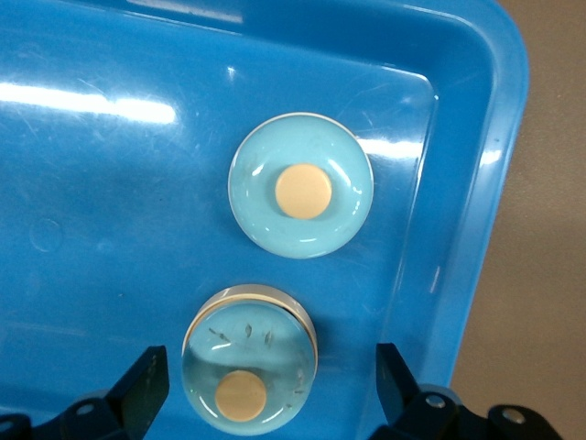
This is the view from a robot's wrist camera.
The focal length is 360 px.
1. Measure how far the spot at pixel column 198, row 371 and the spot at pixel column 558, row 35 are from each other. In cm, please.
21.5
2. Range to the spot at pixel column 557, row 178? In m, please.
0.167
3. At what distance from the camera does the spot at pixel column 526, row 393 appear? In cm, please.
18.2
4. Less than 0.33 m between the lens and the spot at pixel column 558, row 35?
Yes.
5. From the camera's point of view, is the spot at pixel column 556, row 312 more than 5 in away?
Yes.
